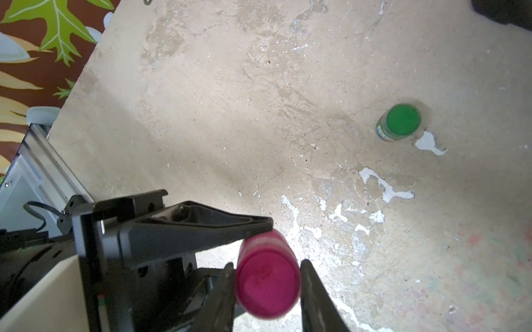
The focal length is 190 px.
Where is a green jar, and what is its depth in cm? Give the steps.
Pixel: (399, 122)
Opposite edges: (388, 111), (409, 135)
Size in pixels = √((409 - 388)² + (135 - 111)²) = 32 px
Real size ≈ 3.2 cm
Distance = focal length · real size / size in pixels = 190 · 3.2 / 32 = 19.0 cm
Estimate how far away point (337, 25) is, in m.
0.253
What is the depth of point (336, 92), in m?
0.247
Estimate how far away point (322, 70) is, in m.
0.254
